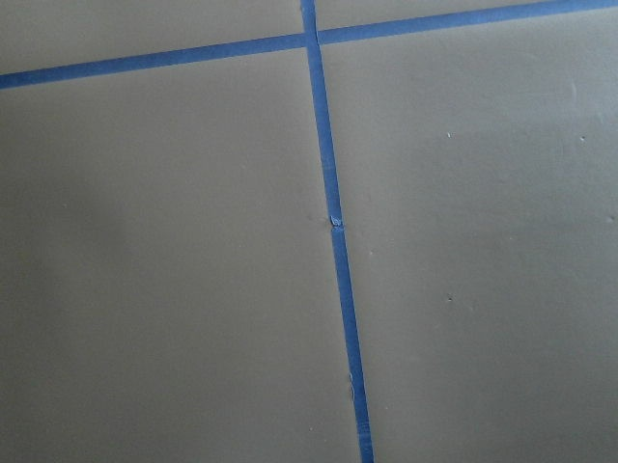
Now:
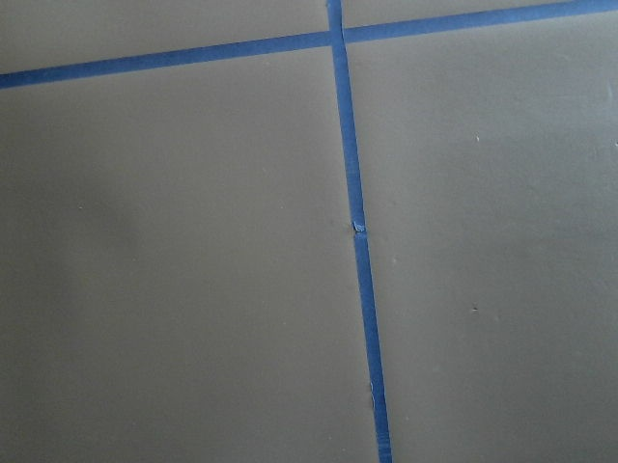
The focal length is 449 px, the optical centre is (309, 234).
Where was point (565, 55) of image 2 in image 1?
[530, 54]
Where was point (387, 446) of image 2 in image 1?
[368, 435]
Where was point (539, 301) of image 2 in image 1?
[511, 291]
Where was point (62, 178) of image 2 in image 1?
[46, 177]
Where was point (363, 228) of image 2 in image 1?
[340, 222]
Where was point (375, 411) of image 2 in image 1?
[354, 401]
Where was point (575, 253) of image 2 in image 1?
[544, 243]
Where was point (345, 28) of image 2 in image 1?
[319, 30]
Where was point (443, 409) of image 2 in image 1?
[421, 398]
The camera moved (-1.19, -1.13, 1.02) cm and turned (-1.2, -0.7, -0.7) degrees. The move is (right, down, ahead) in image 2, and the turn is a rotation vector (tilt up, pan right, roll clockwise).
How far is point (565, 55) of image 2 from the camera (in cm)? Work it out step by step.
Same point in image 1: (530, 54)
Lens distortion: small
Without the rotation = (530, 54) rotated by (1.2, 0.7, 0.7) degrees = (541, 45)
Disparity in x = 541 - 565 = -24 px
Pixels from centre = 541 - 309 = 232 px
Depth = (focal length * move right - pixels from centre * move ahead) / disparity = (449 * (-1.19) - 232 * 1.02) / (-24) = (-534.31 - 236.64) / (-24) = -770.95 / (-24) = 32.1 cm
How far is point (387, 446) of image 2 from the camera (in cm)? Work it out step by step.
Same point in image 1: (368, 435)
Lens distortion: small
Without the rotation = (368, 435) rotated by (1.2, 0.7, 0.7) degrees = (371, 425)
Disparity in y = 425 - 446 = -21 px
Pixels from centre = 425 - 234 = 191 px
Depth = (focal length * move down - pixels from centre * move ahead) / disparity = (449 * (-1.13) - 191 * 1.02) / (-21) = (-507.37 - 194.82) / (-21) = -702.19 / (-21) = 33.4 cm
